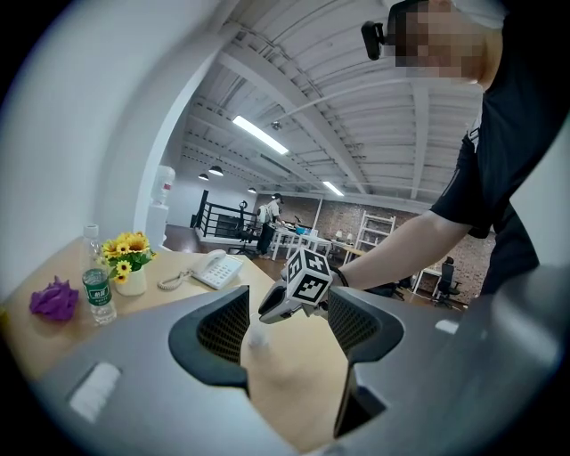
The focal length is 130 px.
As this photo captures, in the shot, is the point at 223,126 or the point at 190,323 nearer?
the point at 190,323

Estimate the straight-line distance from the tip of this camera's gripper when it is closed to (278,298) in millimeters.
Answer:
244

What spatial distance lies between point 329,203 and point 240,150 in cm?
380.9

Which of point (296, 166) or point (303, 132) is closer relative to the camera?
point (303, 132)

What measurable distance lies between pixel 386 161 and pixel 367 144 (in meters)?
0.72

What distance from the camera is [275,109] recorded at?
6.689ft

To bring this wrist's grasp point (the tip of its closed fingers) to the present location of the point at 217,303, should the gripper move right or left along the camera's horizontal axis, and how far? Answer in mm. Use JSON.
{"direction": "left", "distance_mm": 42}

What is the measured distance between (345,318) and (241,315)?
2.52 inches

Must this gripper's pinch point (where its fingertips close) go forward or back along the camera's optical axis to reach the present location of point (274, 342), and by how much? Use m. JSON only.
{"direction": "forward", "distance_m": 0.216}

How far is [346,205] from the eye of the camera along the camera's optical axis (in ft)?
15.65

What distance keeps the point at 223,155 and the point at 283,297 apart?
206.78 inches

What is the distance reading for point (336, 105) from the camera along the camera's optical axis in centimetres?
164.3

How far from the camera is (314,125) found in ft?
6.15

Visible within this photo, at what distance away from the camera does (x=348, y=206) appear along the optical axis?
15.481 ft

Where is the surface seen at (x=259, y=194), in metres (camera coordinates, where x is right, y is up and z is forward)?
(-1.082, 1.260, 5.344)

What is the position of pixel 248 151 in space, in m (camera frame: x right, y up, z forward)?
(-1.253, 2.480, 4.115)

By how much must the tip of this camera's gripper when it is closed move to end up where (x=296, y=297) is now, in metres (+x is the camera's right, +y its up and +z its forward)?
(0.010, -0.073, 0.111)

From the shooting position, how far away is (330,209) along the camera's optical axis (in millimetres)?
5056

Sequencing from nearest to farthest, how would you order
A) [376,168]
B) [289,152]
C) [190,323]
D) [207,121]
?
[190,323] < [207,121] < [376,168] < [289,152]

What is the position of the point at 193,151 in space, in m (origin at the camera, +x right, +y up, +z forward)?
(-3.614, 2.884, 4.271)

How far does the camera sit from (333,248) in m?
4.94

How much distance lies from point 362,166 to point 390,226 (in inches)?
87.28

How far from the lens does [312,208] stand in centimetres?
528.9

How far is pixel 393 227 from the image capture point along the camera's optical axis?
3.63 metres

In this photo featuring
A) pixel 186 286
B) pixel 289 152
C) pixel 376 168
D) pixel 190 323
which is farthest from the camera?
pixel 289 152

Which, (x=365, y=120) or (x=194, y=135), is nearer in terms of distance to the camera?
(x=365, y=120)

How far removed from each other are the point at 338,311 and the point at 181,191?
606.7cm
